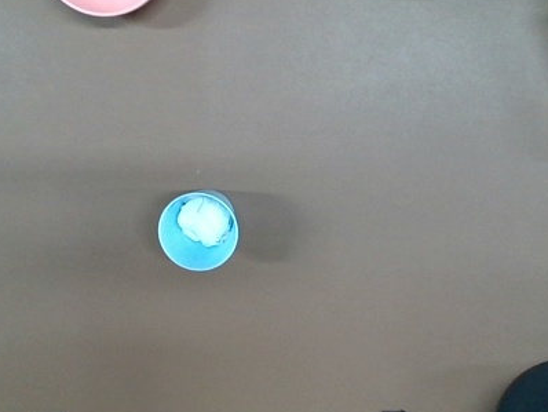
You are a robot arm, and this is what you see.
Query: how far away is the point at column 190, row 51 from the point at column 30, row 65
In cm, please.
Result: Approx. 17.2 centimetres.
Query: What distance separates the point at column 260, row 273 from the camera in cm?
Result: Approx. 59.3 centimetres.
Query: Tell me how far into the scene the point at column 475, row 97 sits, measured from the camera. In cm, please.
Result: Approx. 54.4 centimetres.
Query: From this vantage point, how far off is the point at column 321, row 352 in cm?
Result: Approx. 60.9 centimetres.
